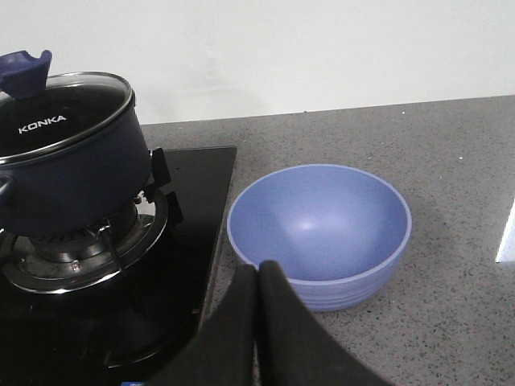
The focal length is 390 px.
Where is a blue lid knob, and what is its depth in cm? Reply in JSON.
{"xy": [24, 72], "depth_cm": 33.8}
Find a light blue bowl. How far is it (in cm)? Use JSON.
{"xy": [333, 223], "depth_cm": 39.8}
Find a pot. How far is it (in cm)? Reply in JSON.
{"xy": [76, 157], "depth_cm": 32.4}
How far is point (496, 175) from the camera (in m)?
0.455
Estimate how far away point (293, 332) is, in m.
0.077
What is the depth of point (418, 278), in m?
0.351
